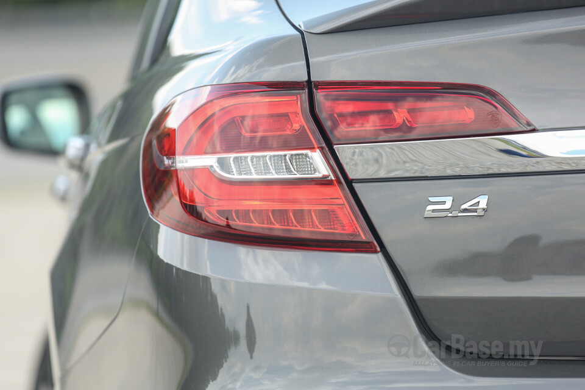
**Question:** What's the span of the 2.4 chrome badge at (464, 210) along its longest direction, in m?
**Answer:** Estimated 0.08 m.

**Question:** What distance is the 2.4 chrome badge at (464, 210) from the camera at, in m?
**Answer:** 1.28 m.

